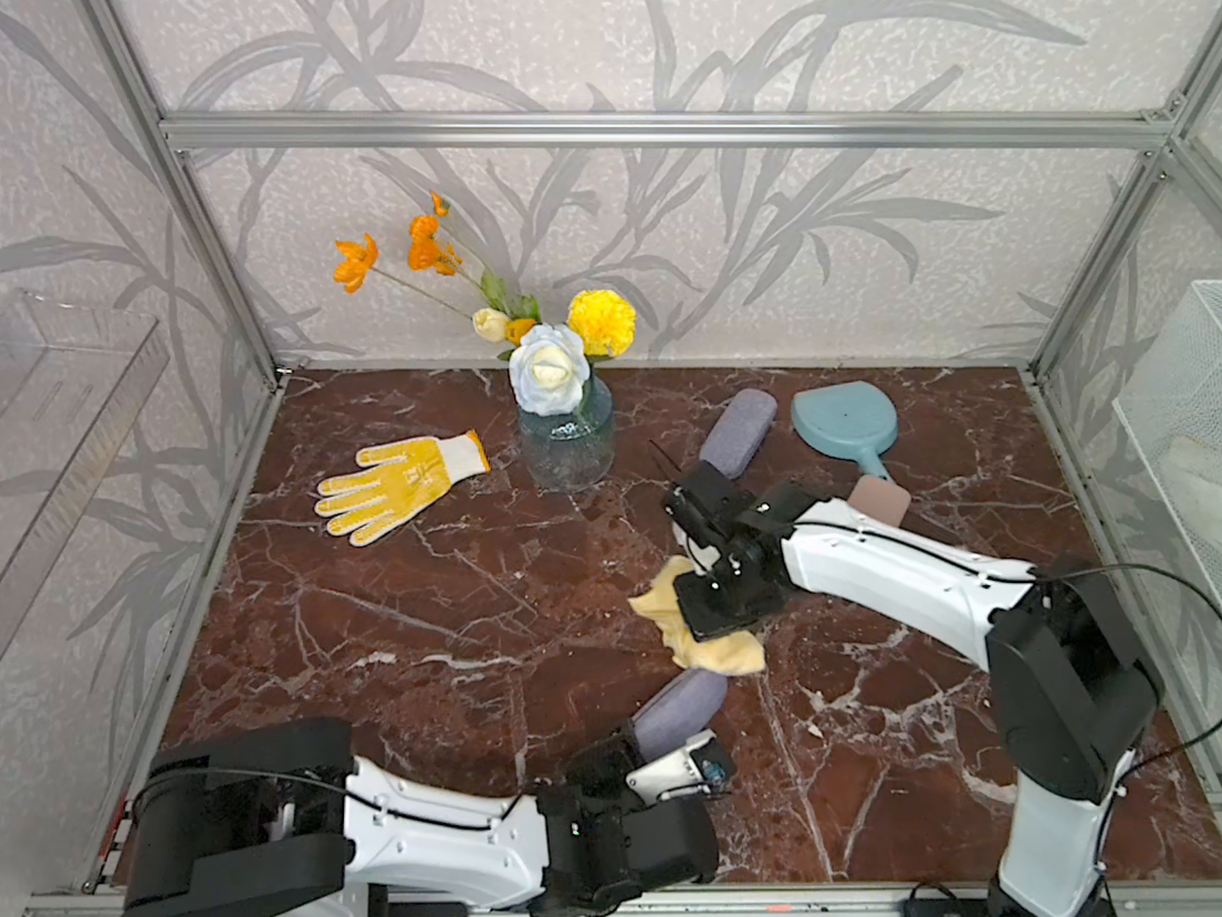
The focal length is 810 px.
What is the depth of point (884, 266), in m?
1.148
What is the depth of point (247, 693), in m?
0.914
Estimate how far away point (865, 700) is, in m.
0.907
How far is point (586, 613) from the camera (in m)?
0.978
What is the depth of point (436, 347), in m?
1.250
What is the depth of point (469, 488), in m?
1.091
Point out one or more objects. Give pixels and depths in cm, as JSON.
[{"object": "glass vase with flowers", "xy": [566, 410], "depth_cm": 78.6}, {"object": "yellow work glove", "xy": [394, 480], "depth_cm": 109.5}]
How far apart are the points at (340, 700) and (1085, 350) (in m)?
1.110
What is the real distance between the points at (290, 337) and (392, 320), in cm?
16.2
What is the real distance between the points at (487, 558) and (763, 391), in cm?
45.9
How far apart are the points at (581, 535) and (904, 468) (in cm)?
45.0
